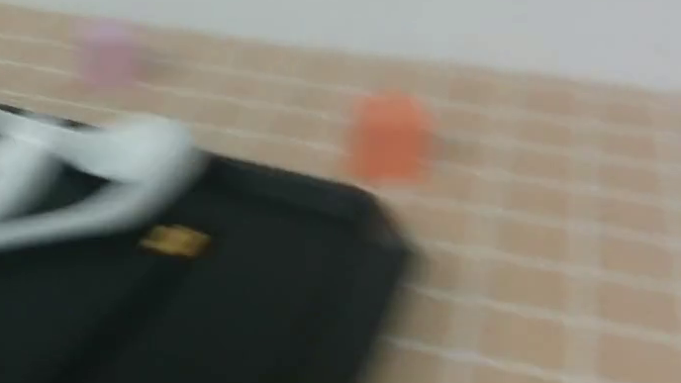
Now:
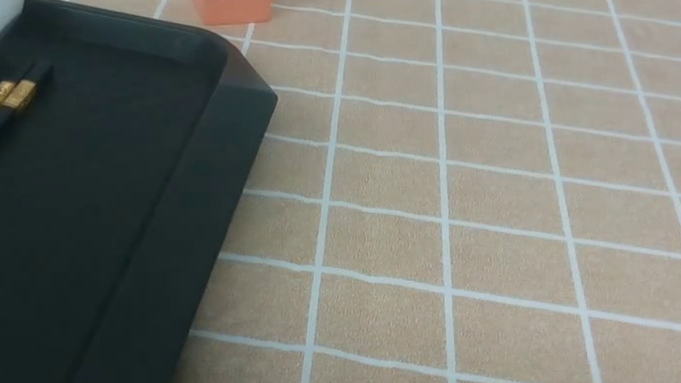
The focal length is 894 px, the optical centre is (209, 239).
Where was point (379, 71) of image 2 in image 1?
[519, 230]
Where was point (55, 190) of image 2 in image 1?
[217, 332]
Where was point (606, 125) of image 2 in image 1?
out of view
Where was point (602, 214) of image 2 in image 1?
out of view
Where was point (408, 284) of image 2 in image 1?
out of view
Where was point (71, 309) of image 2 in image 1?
out of view
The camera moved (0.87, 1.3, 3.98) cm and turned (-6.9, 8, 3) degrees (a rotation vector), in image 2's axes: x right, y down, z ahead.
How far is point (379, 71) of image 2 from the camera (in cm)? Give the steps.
Match in image 1: (519, 230)
Lens distortion: small
Corrected for the turn = (519, 230) rotated by (6.9, -8, -3) degrees = (383, 111)
Parallax in y = 111 - 71 = 40 px
Pixels from centre = 111 - 239 = -128 px
Depth = (focal length · move down - pixels from centre · move ahead) / parallax = (894 · 1.3 - (-128) · 3.98) / 40 = (1162.2 - (-509.44)) / 40 = 1671.64 / 40 = 41.8 cm
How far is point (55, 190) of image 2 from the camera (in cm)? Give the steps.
Match in image 1: (217, 332)
Lens distortion: small
Corrected for the turn = (217, 332) rotated by (6.9, -8, -3) degrees = (94, 227)
Parallax in x = 94 - 55 = 39 px
Pixels from centre = 94 - 209 = -115 px
Depth = (focal length · move right - pixels from centre · move ahead) / parallax = (894 · 0.87 - (-115) · 3.98) / 39 = (777.78 - (-457.7)) / 39 = 1235.48 / 39 = 31.7 cm
